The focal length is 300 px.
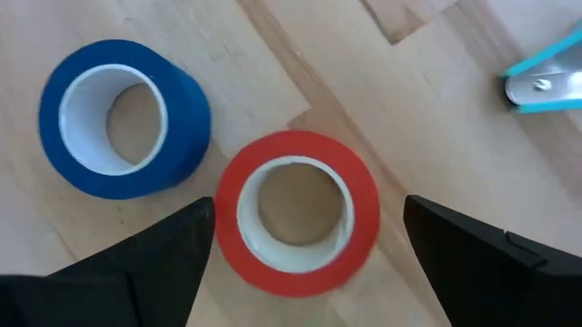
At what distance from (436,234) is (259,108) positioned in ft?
0.283

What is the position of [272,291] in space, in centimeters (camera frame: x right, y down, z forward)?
(-0.7, 4.9, 11.2)

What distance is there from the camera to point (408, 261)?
13.3 cm

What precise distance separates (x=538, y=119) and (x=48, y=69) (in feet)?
0.731

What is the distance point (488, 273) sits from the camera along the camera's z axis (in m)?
0.069

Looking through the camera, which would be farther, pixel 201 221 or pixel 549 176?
pixel 549 176

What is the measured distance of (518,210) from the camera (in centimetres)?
12.9

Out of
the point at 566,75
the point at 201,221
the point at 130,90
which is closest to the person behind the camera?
the point at 201,221

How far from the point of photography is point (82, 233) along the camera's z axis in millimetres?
141

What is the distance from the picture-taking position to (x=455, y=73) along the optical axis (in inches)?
5.05

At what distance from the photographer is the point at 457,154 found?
0.129 metres

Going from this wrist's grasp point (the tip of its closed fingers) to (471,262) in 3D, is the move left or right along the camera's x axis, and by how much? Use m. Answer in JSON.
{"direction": "right", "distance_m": 0.035}

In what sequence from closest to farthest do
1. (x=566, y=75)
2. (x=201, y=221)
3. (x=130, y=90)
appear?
(x=201, y=221), (x=566, y=75), (x=130, y=90)

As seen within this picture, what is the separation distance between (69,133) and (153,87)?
3.8 centimetres

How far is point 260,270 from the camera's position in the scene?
11.3cm

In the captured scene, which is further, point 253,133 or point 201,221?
point 253,133

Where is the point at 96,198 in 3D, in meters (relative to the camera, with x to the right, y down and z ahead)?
(-0.091, 0.017, 0.139)

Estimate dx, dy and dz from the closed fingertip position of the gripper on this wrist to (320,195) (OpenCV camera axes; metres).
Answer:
(0.003, -0.004, 0.024)

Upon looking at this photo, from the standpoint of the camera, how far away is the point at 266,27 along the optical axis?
5.19 inches

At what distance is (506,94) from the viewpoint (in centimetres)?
12.5

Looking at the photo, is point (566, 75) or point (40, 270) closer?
point (566, 75)

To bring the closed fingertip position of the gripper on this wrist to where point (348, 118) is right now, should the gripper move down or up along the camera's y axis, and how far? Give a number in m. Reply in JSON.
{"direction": "up", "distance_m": 0.038}

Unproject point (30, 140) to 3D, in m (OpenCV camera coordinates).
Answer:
(-0.124, -0.011, 0.140)

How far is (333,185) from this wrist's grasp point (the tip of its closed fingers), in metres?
0.027

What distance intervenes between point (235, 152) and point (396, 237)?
0.268ft

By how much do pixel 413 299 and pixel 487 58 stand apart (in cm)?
11.1

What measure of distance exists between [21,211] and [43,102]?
0.217 feet
